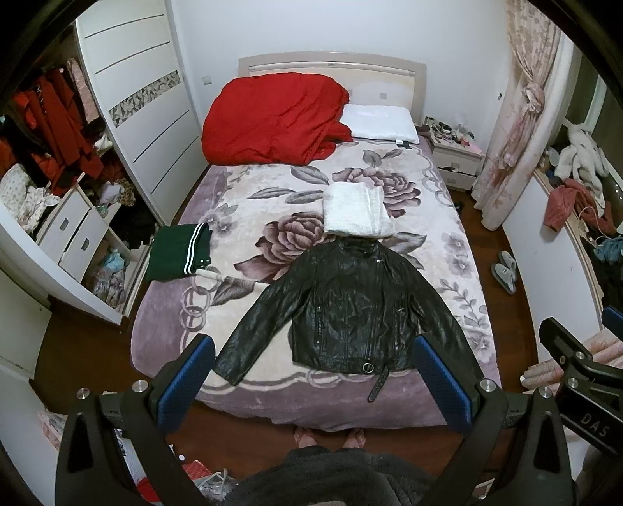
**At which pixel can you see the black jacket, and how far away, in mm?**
(347, 308), 753 mm

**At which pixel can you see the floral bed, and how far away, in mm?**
(241, 195), 1124 mm

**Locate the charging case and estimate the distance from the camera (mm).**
not in this picture

